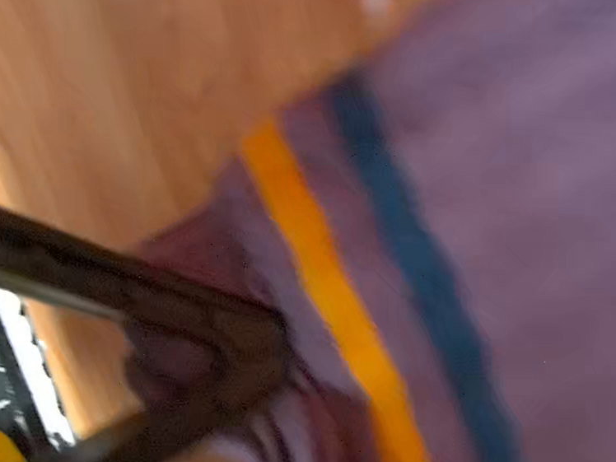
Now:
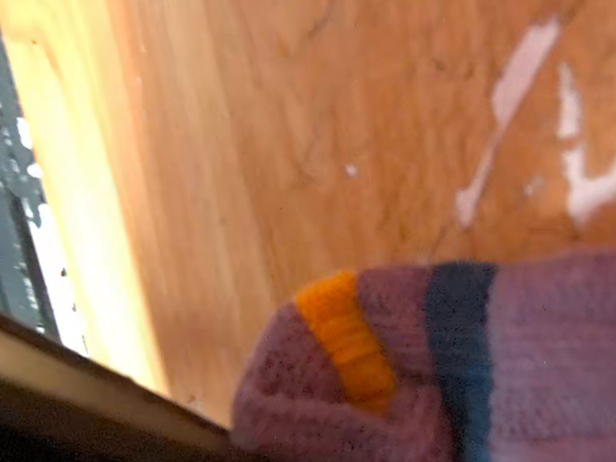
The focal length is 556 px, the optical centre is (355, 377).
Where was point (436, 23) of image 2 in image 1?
[285, 69]
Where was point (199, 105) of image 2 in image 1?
[129, 149]
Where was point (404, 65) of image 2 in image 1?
[270, 98]
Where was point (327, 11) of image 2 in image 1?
[214, 72]
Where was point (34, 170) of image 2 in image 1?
out of view
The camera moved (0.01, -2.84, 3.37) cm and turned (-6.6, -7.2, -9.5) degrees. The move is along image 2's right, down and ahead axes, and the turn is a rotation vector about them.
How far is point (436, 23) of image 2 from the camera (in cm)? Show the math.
In image 1: (285, 69)
Lens distortion: small, but non-square pixels can throw off triangulation
Depth by eye ≈ 7.0 cm
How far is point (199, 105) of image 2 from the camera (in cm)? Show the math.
In image 1: (129, 149)
Lens distortion: small, but non-square pixels can throw off triangulation
Depth by eye ≈ 9.6 cm
